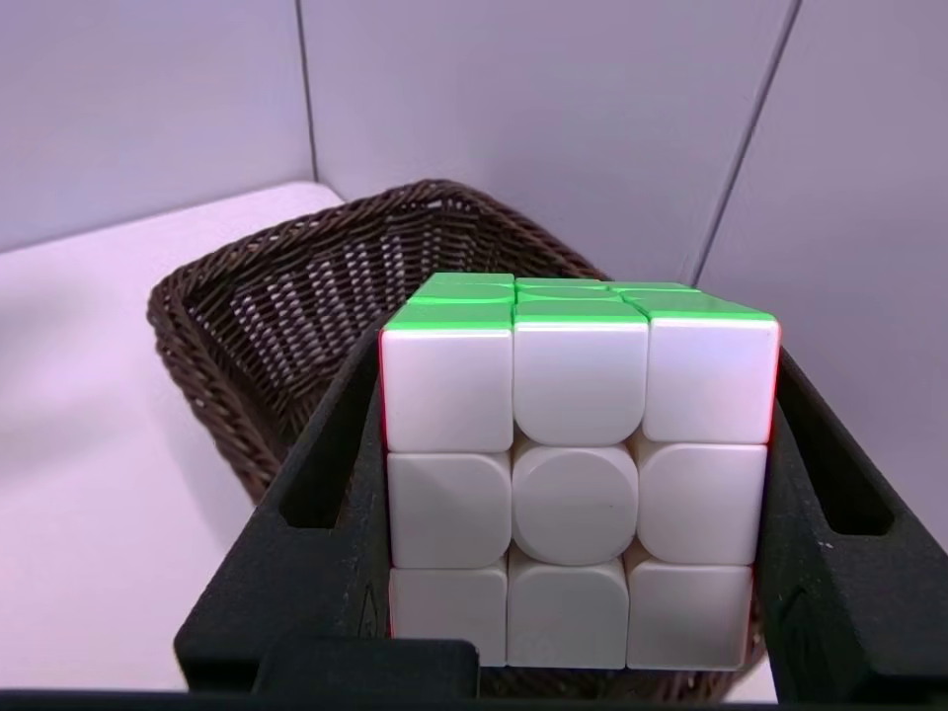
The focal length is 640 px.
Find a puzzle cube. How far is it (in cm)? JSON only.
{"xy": [575, 482], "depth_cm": 10.2}
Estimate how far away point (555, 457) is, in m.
0.10
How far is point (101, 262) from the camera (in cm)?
50.0
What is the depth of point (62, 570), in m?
0.31
